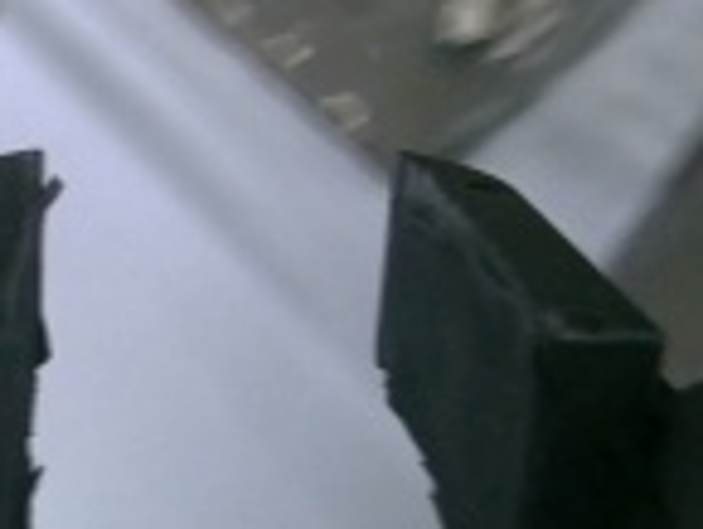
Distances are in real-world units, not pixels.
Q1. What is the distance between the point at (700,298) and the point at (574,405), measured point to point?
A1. Around 115 millimeters.

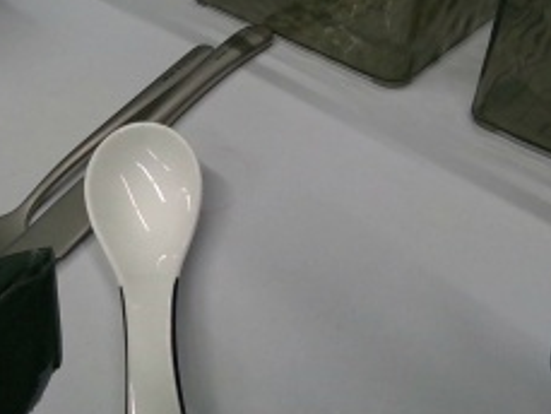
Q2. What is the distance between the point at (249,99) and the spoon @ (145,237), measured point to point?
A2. Around 94 millimeters.

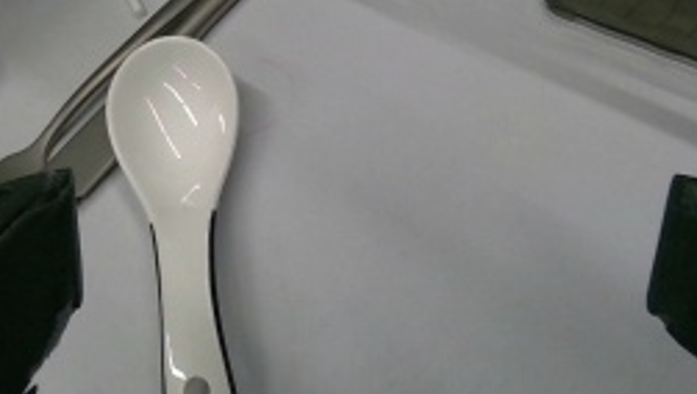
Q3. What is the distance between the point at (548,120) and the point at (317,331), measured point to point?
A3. Around 95 millimeters.

